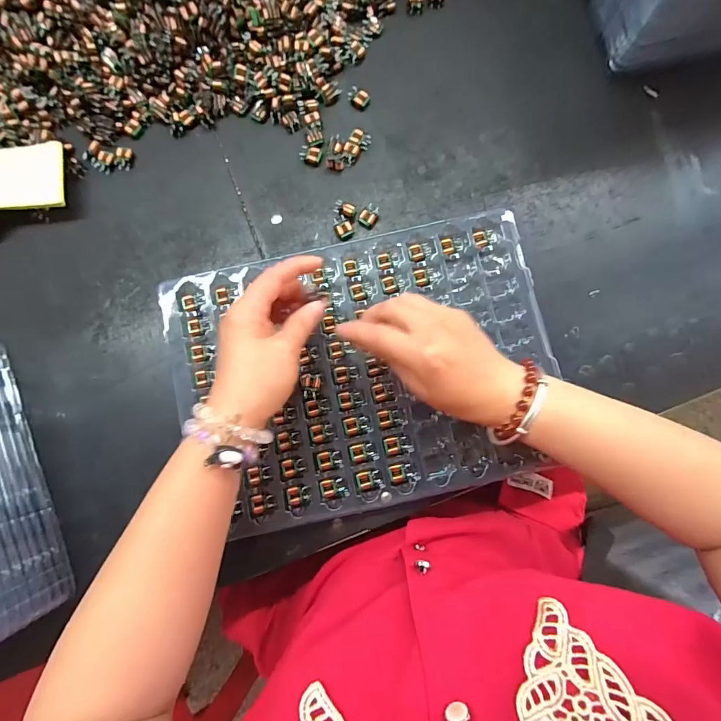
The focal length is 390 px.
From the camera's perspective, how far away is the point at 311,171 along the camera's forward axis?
15.15 inches

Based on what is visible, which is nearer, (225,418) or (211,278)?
(225,418)

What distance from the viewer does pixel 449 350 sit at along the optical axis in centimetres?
26.0

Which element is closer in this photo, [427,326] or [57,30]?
[427,326]

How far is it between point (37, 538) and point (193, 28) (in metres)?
0.474

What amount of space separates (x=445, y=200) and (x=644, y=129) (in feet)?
0.703

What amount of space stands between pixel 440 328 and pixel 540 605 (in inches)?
6.54

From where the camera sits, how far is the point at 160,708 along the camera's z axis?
0.234 meters

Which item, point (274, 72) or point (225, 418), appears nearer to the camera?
point (225, 418)

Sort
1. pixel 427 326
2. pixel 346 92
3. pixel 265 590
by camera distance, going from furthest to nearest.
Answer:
pixel 265 590 → pixel 346 92 → pixel 427 326

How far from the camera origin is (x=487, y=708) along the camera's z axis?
0.177 metres

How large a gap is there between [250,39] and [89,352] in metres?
0.334

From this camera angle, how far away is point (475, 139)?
15.25 inches

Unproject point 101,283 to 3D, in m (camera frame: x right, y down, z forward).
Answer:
(-0.252, -0.075, 0.377)

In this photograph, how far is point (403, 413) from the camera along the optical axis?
34.5 cm

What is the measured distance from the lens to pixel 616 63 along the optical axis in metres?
0.377

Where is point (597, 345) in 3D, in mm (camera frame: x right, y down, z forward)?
(218, -14, 358)

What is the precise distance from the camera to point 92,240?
0.378 metres

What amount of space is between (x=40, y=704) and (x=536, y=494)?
1.497 feet

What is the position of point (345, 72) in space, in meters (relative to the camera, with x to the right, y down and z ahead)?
(-0.015, -0.293, 0.394)

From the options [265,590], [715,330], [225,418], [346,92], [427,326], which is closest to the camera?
[225,418]

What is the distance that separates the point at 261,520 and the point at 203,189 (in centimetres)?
31.9

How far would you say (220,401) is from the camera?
0.813 feet
